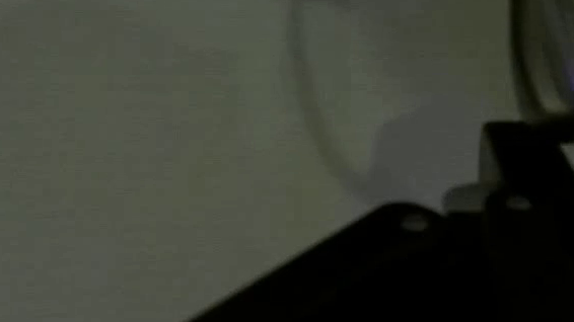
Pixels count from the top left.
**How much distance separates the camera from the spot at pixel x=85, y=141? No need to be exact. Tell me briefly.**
In this image, the depth of the spot at pixel x=85, y=141 is roughly 32cm.

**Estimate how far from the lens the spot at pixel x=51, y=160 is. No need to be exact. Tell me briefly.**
Measured from the camera, the spot at pixel x=51, y=160 is 32cm away.

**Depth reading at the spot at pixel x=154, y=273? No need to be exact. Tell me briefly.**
The spot at pixel x=154, y=273 is at a depth of 31cm.

